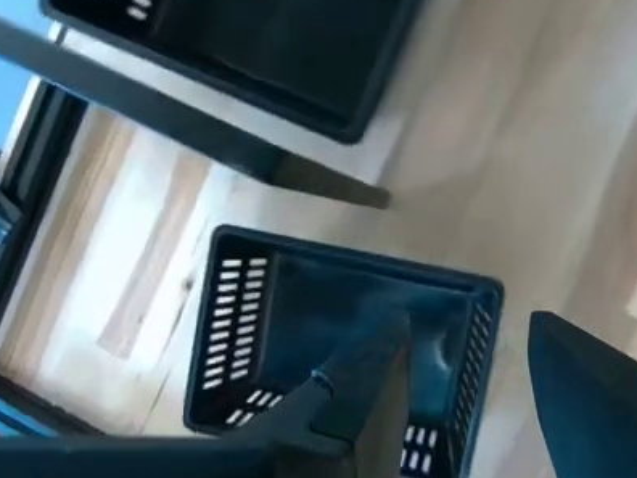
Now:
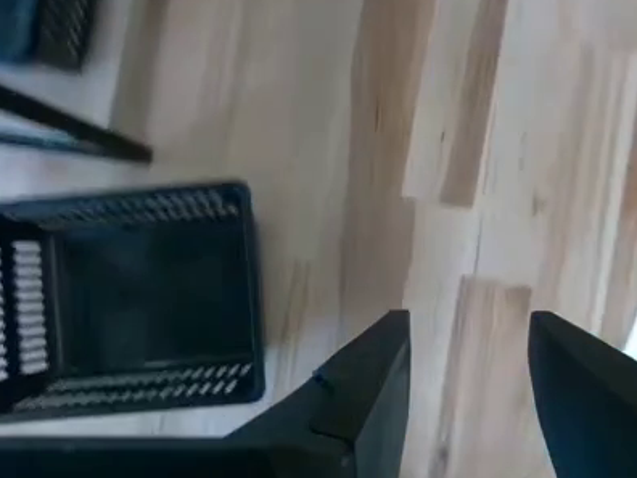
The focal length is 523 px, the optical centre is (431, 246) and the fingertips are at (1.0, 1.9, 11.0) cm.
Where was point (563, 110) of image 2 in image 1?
out of view
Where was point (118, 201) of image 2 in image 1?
[364, 258]
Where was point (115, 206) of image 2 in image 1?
[359, 261]
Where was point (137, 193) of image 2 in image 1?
[384, 257]
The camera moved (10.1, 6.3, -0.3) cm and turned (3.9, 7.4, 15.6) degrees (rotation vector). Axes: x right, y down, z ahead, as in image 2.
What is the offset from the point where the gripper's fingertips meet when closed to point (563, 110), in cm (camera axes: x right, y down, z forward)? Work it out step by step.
In image 1: out of view, so can't triangulate
Depth by eye ≈ 31.7 cm
Right of the camera = (x - centre x) * depth / focal length = (563 - 431) * 31.7 / 523 = 8.0 cm
Down from the camera = (y - centre y) * depth / focal length = (110 - 246) * 31.7 / 523 = -8.2 cm
From the fingertips = (right, down, depth) - fingertips = (8.0, -8.2, 31.7) - (1.0, 1.9, 11.0) = (7.0, -10.1, 20.7) cm
Between the fingers? no
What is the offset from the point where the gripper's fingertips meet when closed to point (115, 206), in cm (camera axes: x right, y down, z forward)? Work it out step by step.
In image 1: (359, 261)
Lens distortion: small
With the camera's turn undone = (359, 261) rotated by (-3.9, -7.4, -15.6) degrees = (301, 326)
Disparity in x = 301 - 115 = 186 px
Pixels from centre = 301 - 431 = -130 px
Depth = (focal length * move right - pixels from centre * move ahead) / disparity = (523 * 10.1 - (-130) * (-0.3)) / 186 = (5282.3 - 39) / 186 = 5243.3 / 186 = 28.2 cm
Right of the camera ≈ -17.3 cm
Down from the camera ≈ -2.2 cm
From the fingertips = (right, down, depth) - fingertips = (-17.3, -2.2, 28.2) - (1.0, 1.9, 11.0) = (-18.3, -4.1, 17.2) cm
Between the fingers? no
